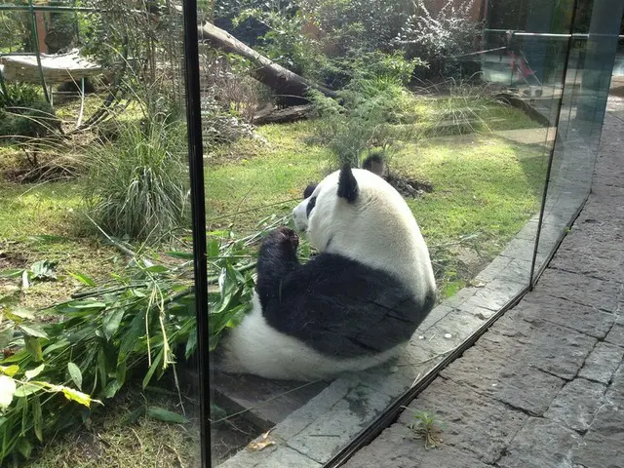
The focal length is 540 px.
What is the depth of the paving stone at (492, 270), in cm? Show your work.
Endpoints: (473, 280), (510, 258)
True span: about 23.8 cm
Span in the image = sqrt((510 - 473)^2 + (280 - 258)^2) = 43 px
Depth = focal length * true span / span in the image = 540 * 23.8 / 43 = 298.9 cm
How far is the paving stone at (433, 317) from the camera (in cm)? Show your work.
Endpoints: (419, 330), (447, 303)
True span: about 18.0 cm
Span in the image = sqrt((447 - 419)^2 + (330 - 303)^2) = 39 px
Depth = focal length * true span / span in the image = 540 * 18.0 / 39 = 249.2 cm
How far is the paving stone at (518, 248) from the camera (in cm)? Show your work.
Endpoints: (500, 253), (531, 253)
True span: about 18.7 cm
Span in the image = 531 - 500 = 31 px
Depth = focal length * true span / span in the image = 540 * 18.7 / 31 = 325.7 cm
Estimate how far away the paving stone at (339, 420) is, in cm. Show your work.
Endpoints: (303, 453), (375, 394)
True span: about 34.9 cm
Span in the image = sqrt((375 - 303)^2 + (453 - 394)^2) = 93 px
Depth = focal length * true span / span in the image = 540 * 34.9 / 93 = 202.6 cm
